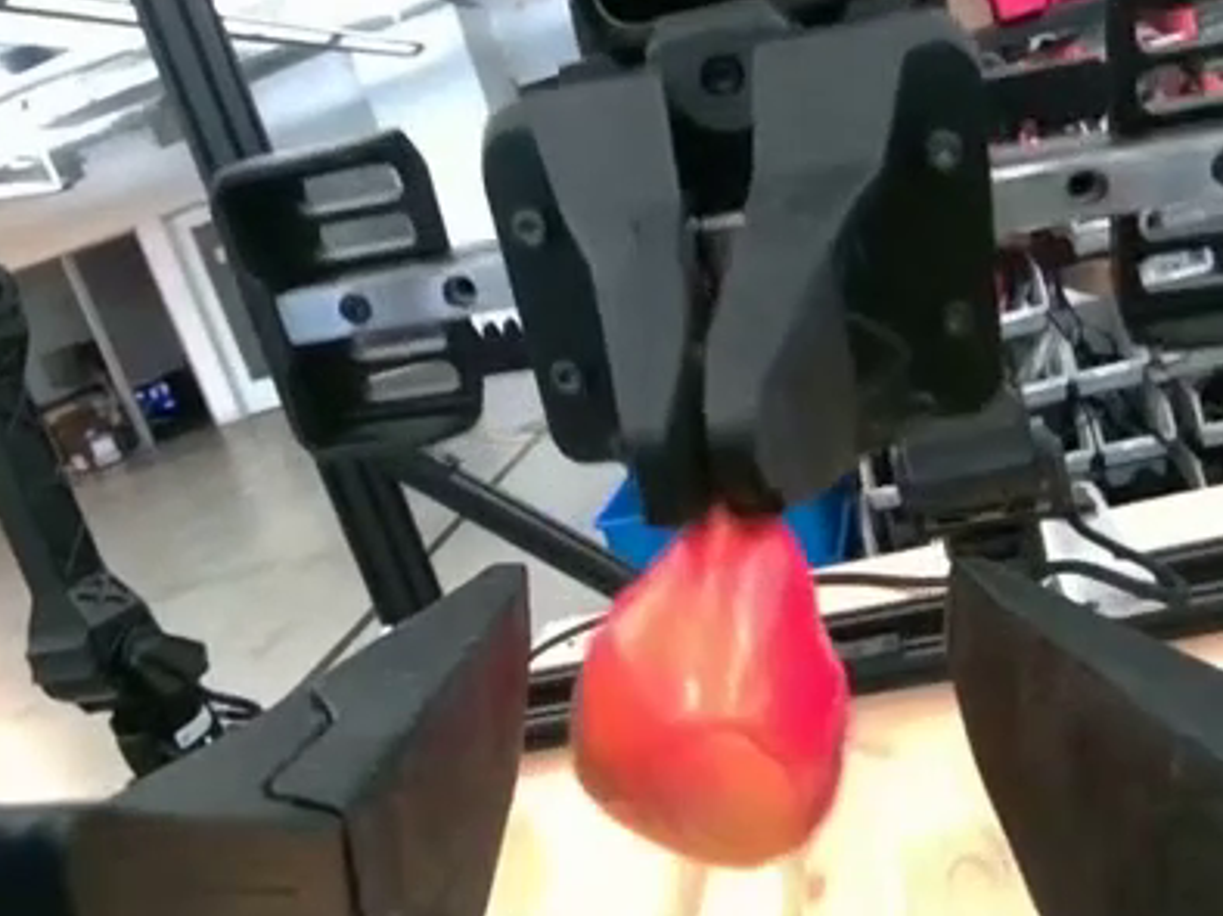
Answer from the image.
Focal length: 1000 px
the small red fruit depth (from camera)	8.1 centimetres.
the small red fruit - width	2.3 centimetres.
